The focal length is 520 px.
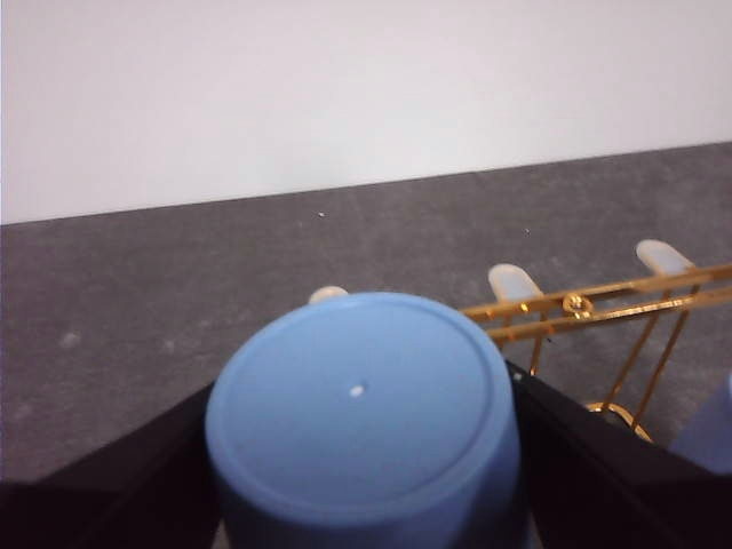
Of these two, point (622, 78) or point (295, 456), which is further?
point (622, 78)

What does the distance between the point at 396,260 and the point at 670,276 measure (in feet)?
1.096

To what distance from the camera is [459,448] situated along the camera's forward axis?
0.084 metres

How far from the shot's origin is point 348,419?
0.295 feet

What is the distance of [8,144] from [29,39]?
11.7 cm

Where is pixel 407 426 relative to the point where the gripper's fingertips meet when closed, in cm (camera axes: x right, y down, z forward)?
(0.6, -0.1, -4.4)

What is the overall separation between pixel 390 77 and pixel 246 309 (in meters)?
0.298

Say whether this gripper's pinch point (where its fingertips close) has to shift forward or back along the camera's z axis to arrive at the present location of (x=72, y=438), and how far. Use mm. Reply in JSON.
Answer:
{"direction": "forward", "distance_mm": 240}

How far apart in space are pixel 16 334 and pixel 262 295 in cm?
21.5

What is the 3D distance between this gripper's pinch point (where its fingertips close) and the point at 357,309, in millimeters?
30

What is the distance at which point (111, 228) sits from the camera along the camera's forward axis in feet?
1.960

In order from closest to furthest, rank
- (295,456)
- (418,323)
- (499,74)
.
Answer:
(295,456) → (418,323) → (499,74)

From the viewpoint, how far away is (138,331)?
0.462 metres

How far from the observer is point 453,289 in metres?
0.487

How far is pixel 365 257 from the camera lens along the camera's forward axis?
1.777ft

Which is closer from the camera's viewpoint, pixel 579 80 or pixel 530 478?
pixel 530 478

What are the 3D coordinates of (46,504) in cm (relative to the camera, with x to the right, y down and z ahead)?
(-3.9, 2.7, 6.2)

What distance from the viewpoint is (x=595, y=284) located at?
0.483 m

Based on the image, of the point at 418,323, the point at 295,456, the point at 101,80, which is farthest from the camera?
the point at 101,80

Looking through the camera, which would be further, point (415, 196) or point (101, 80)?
point (415, 196)

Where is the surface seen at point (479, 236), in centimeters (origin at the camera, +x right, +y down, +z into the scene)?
(11.3, -4.2, 55.6)

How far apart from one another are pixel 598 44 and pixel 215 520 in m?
0.638

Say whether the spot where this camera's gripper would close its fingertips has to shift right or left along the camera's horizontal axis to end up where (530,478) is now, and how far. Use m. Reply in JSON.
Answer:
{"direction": "right", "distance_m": 0.033}

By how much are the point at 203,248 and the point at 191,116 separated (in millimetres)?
144

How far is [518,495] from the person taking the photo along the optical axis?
0.096 metres

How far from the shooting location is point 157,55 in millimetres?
522

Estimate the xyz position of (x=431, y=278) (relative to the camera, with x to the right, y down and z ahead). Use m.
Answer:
(0.056, 0.003, 0.505)
